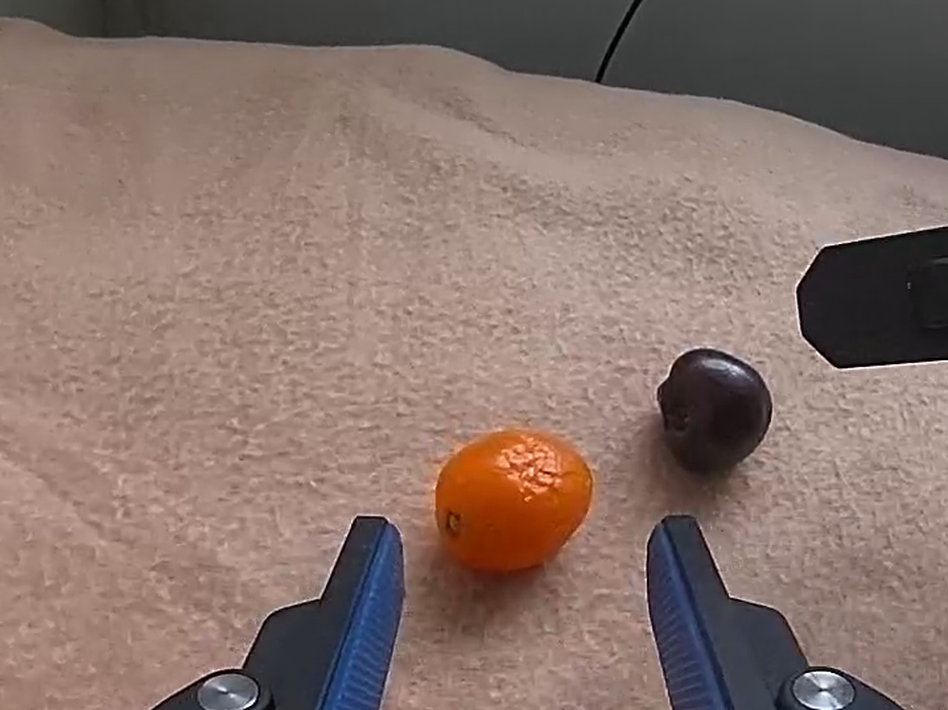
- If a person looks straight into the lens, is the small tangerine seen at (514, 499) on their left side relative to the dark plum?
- no
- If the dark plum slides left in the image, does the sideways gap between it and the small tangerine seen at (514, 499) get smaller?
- yes
